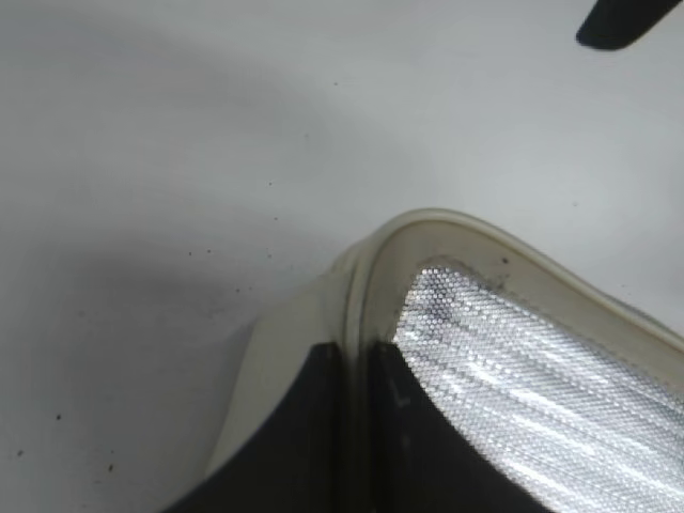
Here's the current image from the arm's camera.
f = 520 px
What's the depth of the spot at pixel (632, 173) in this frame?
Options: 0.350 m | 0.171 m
0.350 m

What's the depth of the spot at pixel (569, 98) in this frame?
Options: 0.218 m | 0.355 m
0.355 m

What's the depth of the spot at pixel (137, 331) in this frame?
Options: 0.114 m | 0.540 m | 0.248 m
0.248 m

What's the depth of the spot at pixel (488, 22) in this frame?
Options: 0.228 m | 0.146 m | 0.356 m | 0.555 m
0.356 m

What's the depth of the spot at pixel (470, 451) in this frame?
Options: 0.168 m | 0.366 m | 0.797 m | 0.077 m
0.077 m

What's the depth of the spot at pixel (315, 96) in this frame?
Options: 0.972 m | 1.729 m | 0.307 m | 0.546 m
0.307 m

